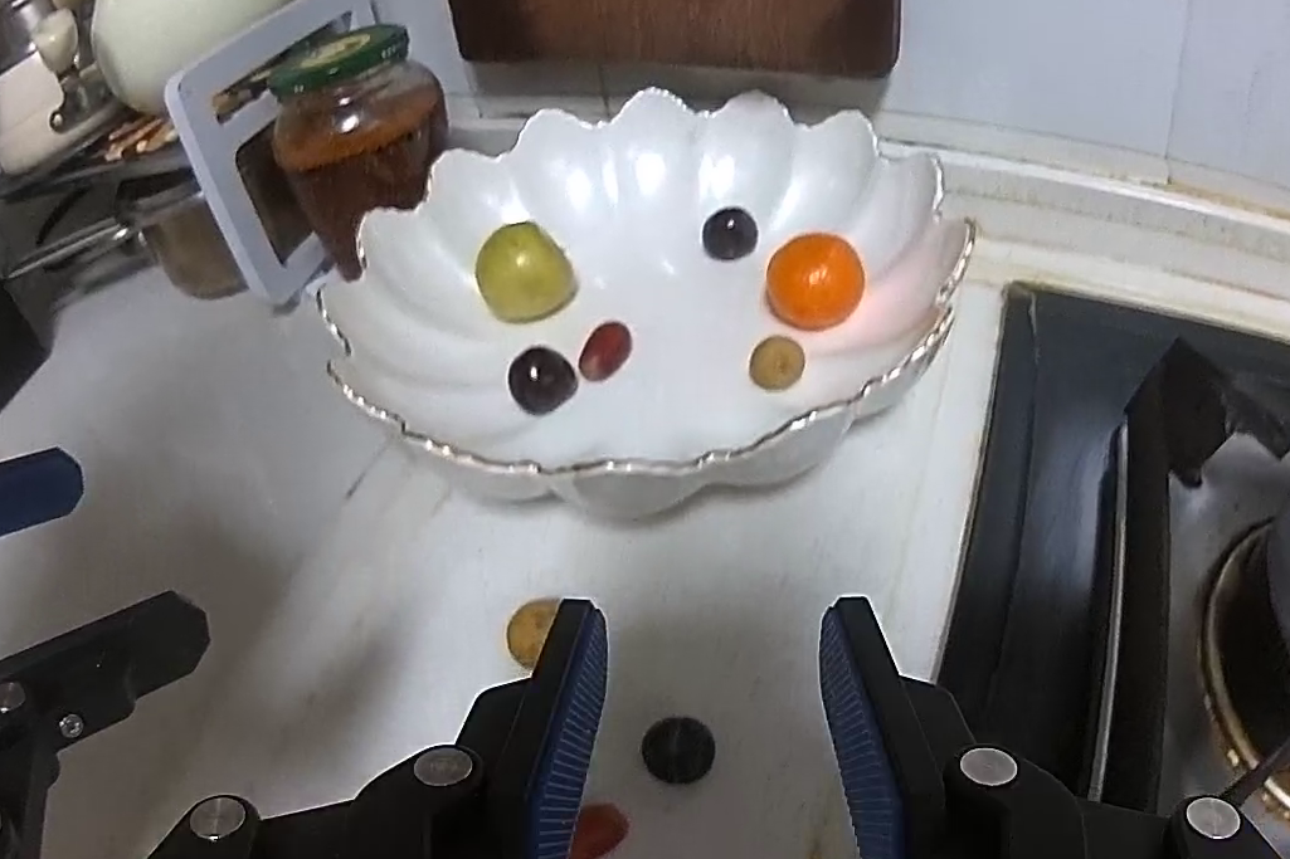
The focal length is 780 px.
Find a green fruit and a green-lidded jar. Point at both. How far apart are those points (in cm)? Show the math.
Green fruit: at (522, 269), depth ≈ 35.6 cm
Green-lidded jar: at (361, 127), depth ≈ 35.6 cm
Difference across the image ≈ 12.3 cm
Depth difference = 35.6 - 35.6 = 0.0 cm
Straight-line distance = sqrt(difference across the image^2 + depth difference^2) = sqrt(12.3^2 + 0.0^2) = 12.3 cm
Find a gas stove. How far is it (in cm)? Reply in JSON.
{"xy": [1256, 513], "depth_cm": 25.2}
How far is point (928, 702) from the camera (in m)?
0.093
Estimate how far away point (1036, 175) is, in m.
0.383
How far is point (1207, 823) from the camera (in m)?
0.062
